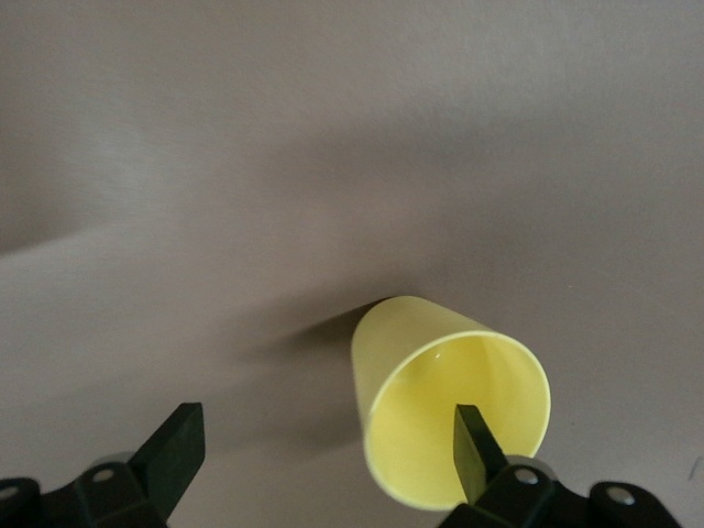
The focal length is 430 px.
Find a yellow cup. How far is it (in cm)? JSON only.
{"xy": [407, 417], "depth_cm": 21.9}
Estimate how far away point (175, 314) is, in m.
0.218
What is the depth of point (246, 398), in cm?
23.6
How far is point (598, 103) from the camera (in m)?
0.236
